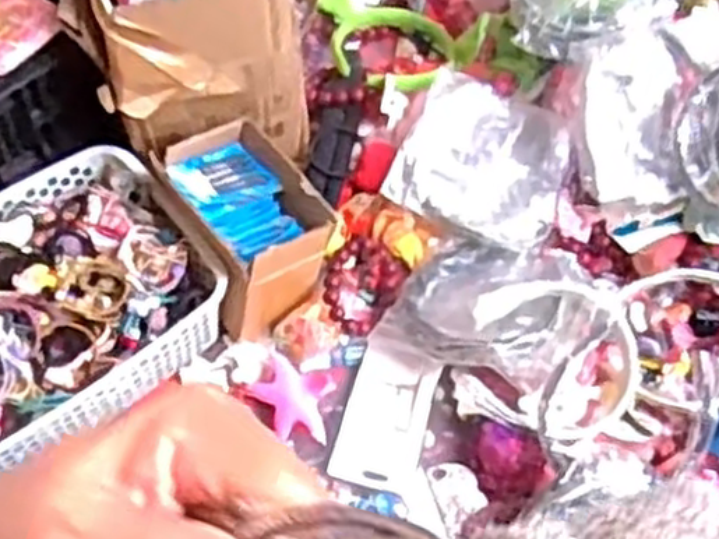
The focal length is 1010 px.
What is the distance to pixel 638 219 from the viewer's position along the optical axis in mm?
903

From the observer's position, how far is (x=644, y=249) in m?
0.91

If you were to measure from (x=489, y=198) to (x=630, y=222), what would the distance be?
12.7 cm

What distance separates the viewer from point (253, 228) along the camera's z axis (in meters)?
0.84

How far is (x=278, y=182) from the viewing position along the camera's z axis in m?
0.86

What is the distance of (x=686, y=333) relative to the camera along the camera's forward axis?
34.64 inches

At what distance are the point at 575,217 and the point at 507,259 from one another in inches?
3.24

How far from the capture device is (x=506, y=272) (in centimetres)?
89.6

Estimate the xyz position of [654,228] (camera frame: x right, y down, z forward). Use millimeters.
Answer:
(262, -35, 903)

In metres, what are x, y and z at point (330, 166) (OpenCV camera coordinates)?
(-0.027, -0.094, 0.958)

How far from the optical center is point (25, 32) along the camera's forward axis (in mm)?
777

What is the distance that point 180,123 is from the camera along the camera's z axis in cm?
83.5

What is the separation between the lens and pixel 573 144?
0.92 m

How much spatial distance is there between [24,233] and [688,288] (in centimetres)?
57.9

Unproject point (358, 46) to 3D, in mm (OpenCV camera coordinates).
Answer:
(-1, -223, 1040)
